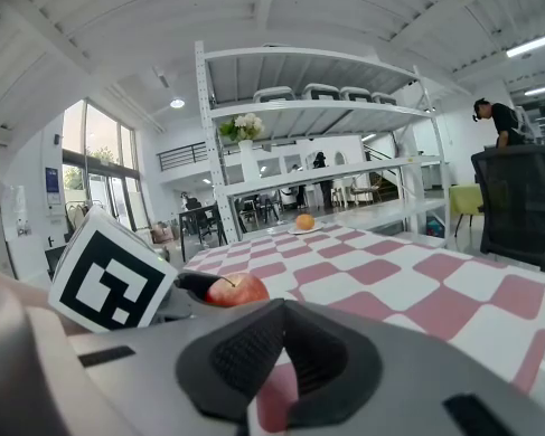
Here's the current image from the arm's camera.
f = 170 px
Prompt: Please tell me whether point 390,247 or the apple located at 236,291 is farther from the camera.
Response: point 390,247

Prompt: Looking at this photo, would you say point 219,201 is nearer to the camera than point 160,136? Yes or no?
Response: Yes.

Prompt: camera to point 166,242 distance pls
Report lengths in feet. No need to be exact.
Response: 15

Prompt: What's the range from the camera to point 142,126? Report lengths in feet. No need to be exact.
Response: 16

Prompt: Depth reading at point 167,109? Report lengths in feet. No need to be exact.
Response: 15

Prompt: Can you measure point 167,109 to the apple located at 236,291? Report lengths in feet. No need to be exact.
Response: 22

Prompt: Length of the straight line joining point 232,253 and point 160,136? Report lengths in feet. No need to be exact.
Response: 23

